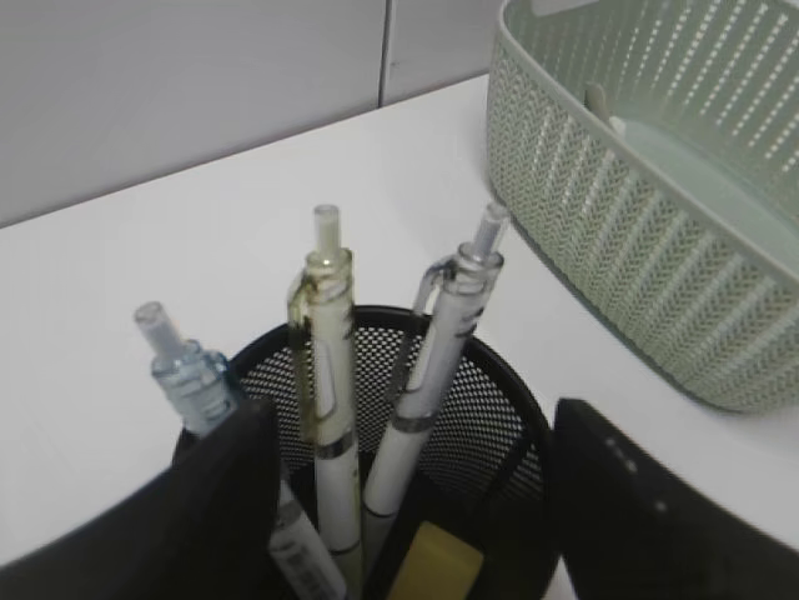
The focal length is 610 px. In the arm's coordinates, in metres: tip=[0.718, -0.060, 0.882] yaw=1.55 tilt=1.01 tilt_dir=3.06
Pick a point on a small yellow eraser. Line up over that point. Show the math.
Small yellow eraser: pixel (442, 553)
Spot straight below the gripper: (388, 540)
Error right in the picture ≈ 0.016 m
Error up in the picture ≈ 0.000 m
Picture right, in the arm's axes = (cos(yaw), sin(yaw)) = (cos(1.55), sin(1.55)) = (0.021, 1.000)
Picture up, in the arm's axes = (-sin(yaw), cos(yaw)) = (-1.000, 0.021)
Move = error right * picture right + error up * picture up = 0.016 * (0.021, 1.000) + 0.000 * (-1.000, 0.021) = (0.000, 0.016) m
Goal = tip + move = (0.718, -0.060) + (0.000, 0.016) = (0.718, -0.044) m
Length of the move = sqrt(0.000^2 + 0.016^2) = 0.016 m
Lined up before the move (within 0.02 m)? 0.016 < 0.02, so yes
